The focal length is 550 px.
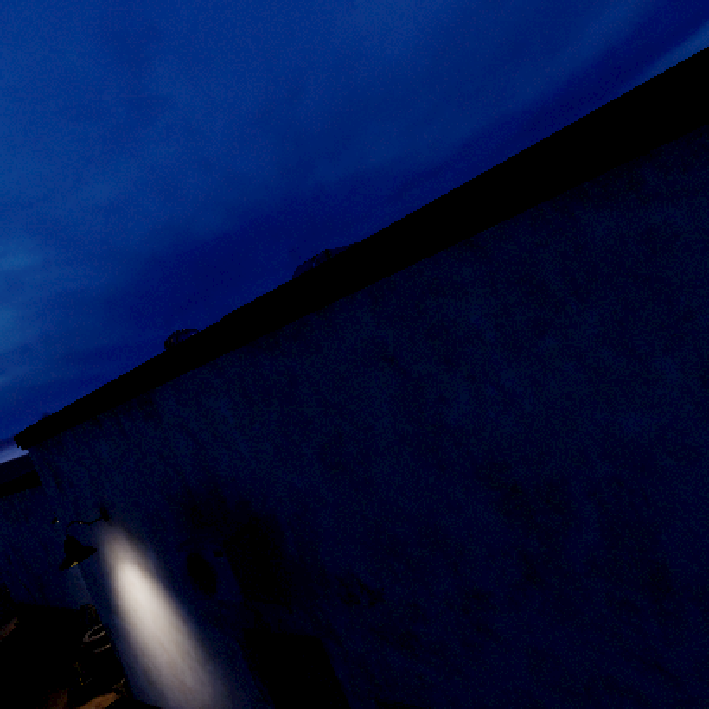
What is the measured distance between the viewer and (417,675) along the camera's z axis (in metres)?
4.38

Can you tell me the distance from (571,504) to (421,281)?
149 cm

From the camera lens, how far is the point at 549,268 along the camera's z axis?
293cm

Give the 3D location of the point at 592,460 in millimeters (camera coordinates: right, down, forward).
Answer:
(1233, 558, 3114)

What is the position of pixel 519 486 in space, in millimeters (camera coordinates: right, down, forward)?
(942, 769, 3400)

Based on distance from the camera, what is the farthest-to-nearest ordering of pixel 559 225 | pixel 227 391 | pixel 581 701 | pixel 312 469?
pixel 227 391, pixel 312 469, pixel 581 701, pixel 559 225

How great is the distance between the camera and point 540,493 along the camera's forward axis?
3339mm

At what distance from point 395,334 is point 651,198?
153 centimetres

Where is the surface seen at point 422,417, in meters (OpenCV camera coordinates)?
(0.42, 0.40, 3.63)

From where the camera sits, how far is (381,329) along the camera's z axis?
11.8 ft

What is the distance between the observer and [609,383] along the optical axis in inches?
116

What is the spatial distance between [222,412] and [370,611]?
2.01 m

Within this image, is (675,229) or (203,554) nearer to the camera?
(675,229)

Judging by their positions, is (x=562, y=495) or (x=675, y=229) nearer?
(x=675, y=229)

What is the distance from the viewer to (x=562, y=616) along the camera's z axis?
11.5ft

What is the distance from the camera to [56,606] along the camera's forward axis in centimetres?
1383

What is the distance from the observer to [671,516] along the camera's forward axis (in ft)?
9.78

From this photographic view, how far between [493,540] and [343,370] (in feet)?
4.68

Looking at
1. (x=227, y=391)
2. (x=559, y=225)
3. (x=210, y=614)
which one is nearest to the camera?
(x=559, y=225)

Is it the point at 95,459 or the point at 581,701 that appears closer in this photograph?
the point at 581,701

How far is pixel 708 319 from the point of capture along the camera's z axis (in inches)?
104

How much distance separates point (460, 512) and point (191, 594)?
3.84 m

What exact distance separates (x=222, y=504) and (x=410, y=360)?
8.89ft
